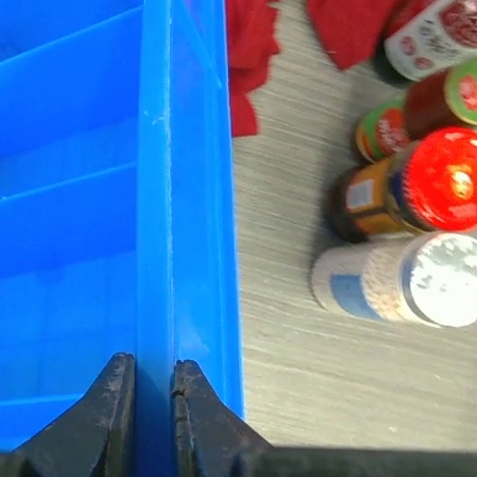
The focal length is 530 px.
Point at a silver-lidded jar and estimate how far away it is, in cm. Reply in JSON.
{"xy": [404, 280], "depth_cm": 32.6}
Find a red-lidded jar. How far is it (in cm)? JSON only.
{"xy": [430, 190], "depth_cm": 33.5}
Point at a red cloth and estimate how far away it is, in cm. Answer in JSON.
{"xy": [346, 42], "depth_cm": 44.7}
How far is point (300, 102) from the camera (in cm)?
46.0
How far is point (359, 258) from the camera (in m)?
0.391
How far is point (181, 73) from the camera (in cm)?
18.1
